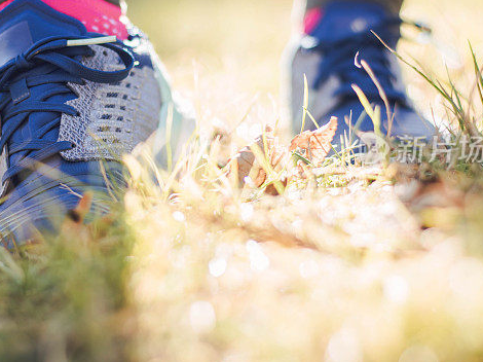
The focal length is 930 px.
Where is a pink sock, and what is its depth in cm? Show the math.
Location: (80, 10)
Edge pixels: (5, 0), (126, 27)
Apparent size = sqrt((126 - 5)^2 + (27 - 0)^2) = 124 px
Real size: about 9.2 cm
Distance = focal length * real size / apparent size = 930 * 9.2 / 124 = 69.0 cm
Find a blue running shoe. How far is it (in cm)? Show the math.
Location: (63, 117)
Edge pixels: (1, 243), (102, 35)
Apparent size = sqrt((102 - 1)^2 + (243 - 35)^2) = 231 px
Real size: about 16.1 cm
Distance = focal length * real size / apparent size = 930 * 16.1 / 231 = 64.8 cm
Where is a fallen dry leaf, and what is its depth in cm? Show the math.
Location: (253, 163)
Edge pixels: (238, 183), (274, 136)
Apparent size = sqrt((274 - 238)^2 + (183 - 136)^2) = 59 px
Real size: about 4.1 cm
Distance = focal length * real size / apparent size = 930 * 4.1 / 59 = 64.6 cm
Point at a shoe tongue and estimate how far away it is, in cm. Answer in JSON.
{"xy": [14, 43], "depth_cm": 66.6}
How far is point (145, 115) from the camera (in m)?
0.675
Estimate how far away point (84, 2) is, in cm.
69.2
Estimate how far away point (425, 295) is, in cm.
43.3
